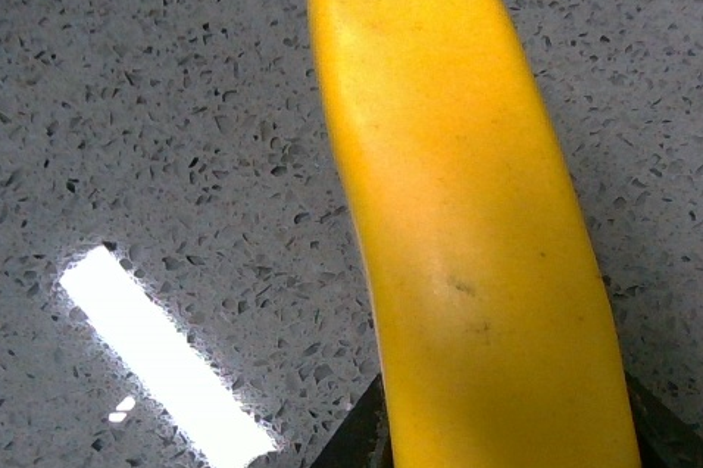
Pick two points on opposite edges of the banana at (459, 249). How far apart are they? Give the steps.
Real size ≈ 2.9 cm
Edge pixels: (365, 264), (585, 230)
Size in pixels = √((585 - 365)² + (264 - 230)²) = 223 px
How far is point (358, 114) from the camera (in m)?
0.076
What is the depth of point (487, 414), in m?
0.068
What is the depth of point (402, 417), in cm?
7.3
